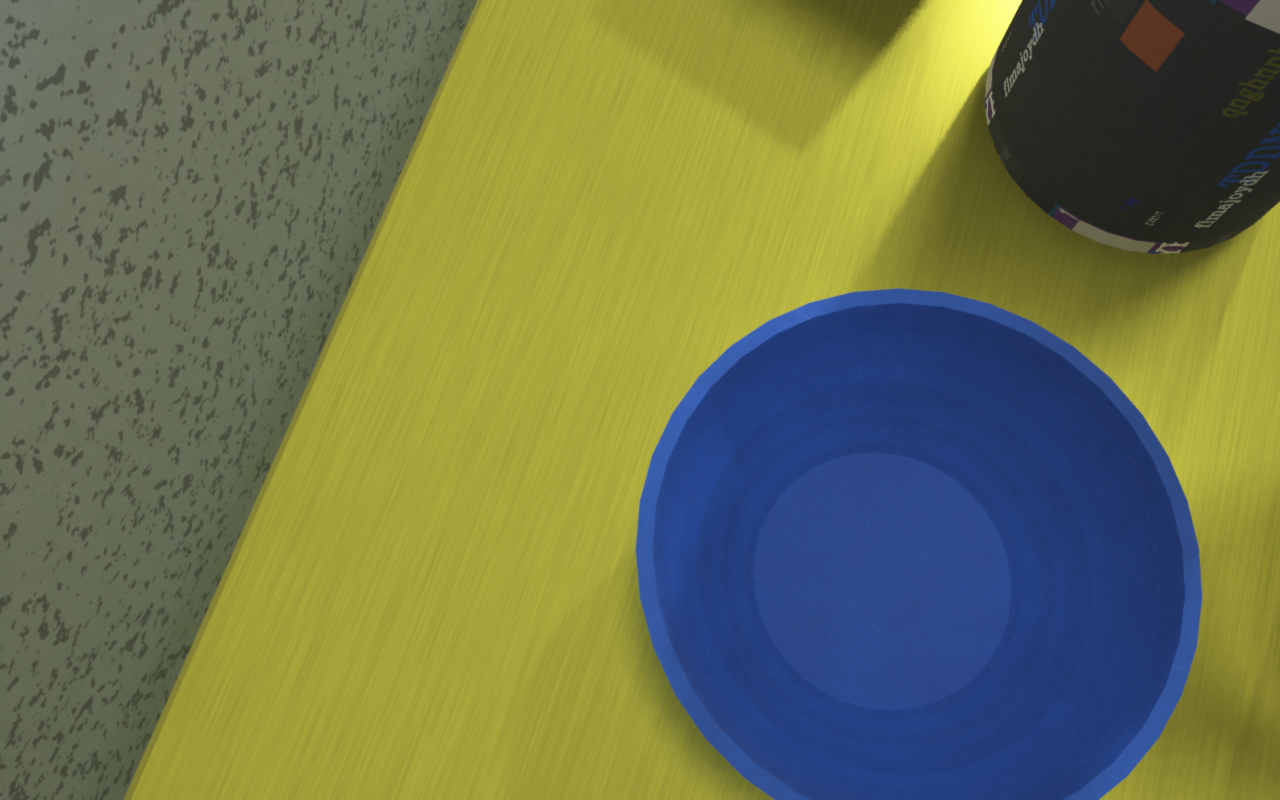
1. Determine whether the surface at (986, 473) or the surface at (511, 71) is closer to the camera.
the surface at (986, 473)
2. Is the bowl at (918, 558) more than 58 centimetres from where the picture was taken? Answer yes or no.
no
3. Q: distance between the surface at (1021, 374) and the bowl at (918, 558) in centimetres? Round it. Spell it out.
four centimetres
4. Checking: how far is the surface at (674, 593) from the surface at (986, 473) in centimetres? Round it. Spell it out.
seven centimetres
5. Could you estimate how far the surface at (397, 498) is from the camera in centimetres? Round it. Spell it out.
twenty-four centimetres
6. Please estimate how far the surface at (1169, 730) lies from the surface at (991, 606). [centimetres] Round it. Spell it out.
four centimetres
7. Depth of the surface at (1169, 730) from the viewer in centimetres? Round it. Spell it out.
twenty-three centimetres
